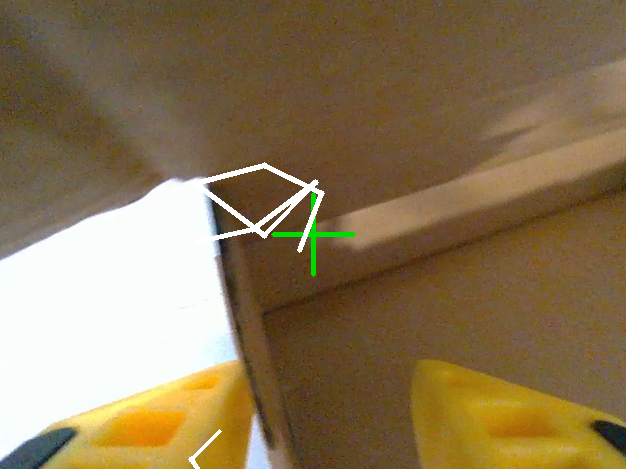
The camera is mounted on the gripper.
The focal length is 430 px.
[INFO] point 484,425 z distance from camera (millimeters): 70
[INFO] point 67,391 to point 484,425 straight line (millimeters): 220
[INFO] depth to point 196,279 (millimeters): 271
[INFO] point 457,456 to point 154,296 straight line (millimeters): 233
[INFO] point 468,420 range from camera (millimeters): 65
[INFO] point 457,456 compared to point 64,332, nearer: point 457,456
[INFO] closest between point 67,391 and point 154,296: point 67,391
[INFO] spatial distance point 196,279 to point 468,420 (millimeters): 227
